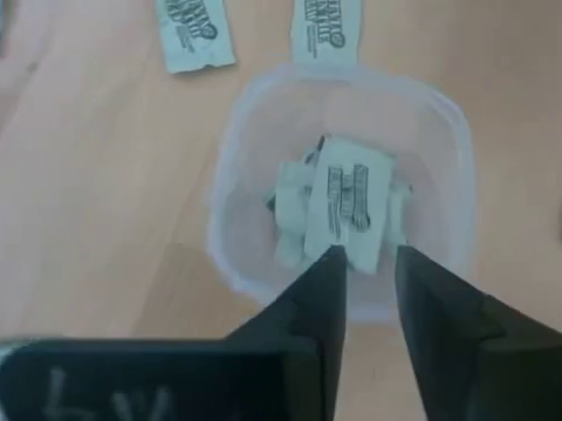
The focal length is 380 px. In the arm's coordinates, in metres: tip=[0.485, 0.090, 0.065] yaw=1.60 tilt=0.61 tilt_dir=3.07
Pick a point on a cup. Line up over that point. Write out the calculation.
Cup: pixel (344, 188)
Spot straight below the gripper: (345, 286)
Offset right in the image ≈ -0.002 m
Offset up in the image ≈ 0.042 m
Image right, in the arm's axes = (cos(yaw), sin(yaw)) = (cos(1.60), sin(1.60)) = (-0.029, 1.000)
Image up, in the arm's axes = (-sin(yaw), cos(yaw)) = (-1.000, -0.029)
Move = offset right × image right + offset up × image up = -0.002 × (-0.029, 1.000) + 0.042 × (-1.000, -0.029) = (-0.042, -0.003) m
New position = tip + move = (0.485, 0.090) + (-0.042, -0.003) = (0.443, 0.087) m
Distance to move = √((-0.042)² + (-0.003)²) = 0.042 m
Lined up already (within 0.02 m)? 0.042 ≥ 0.02, so no
